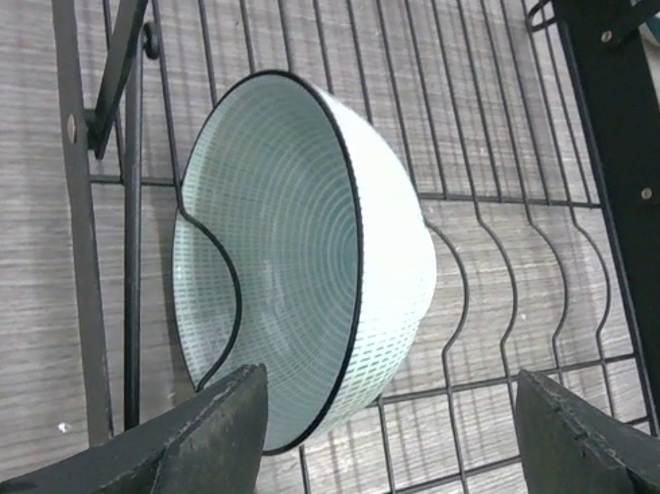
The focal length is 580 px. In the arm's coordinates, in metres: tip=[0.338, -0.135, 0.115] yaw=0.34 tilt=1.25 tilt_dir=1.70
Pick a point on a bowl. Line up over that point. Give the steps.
Bowl: pixel (298, 194)
Going straight down, the gripper lands at: (380, 385)
Error right in the picture: about -0.012 m
Error up in the picture: about 0.070 m
Picture right, in the arm's axes = (cos(yaw), sin(yaw)) = (cos(0.34), sin(0.34)) = (0.943, 0.333)
Picture up, in the arm's axes = (-sin(yaw), cos(yaw)) = (-0.333, 0.943)
Move = error right * picture right + error up * picture up = -0.012 * (0.943, 0.333) + 0.070 * (-0.333, 0.943) = (-0.035, 0.062) m
Target = tip + move = (0.338, -0.135) + (-0.035, 0.062) = (0.303, -0.073) m
Distance to move = sqrt((-0.035)^2 + 0.062^2) = 0.071 m
Lined up to begin with (within 0.02 m)? 0.071 >= 0.02, so no
